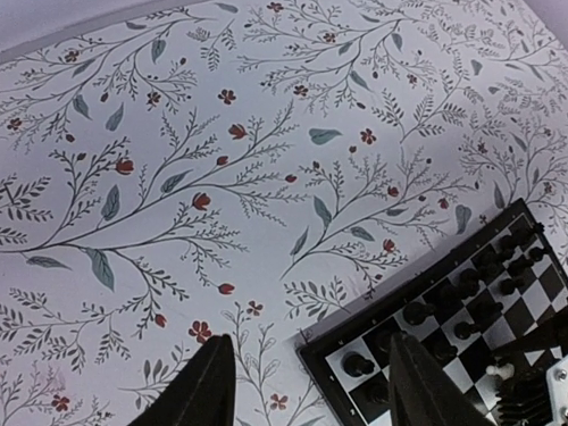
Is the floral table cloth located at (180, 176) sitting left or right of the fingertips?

Left.

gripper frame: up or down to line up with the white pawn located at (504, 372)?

Down.

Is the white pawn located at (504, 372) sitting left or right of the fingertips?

Right.

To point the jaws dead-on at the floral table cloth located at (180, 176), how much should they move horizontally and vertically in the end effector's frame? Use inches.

Left: 4.4in, down: 2.4in.

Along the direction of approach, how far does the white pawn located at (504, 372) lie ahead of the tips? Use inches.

4.0in.

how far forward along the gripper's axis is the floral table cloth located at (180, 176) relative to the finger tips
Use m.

0.213m.

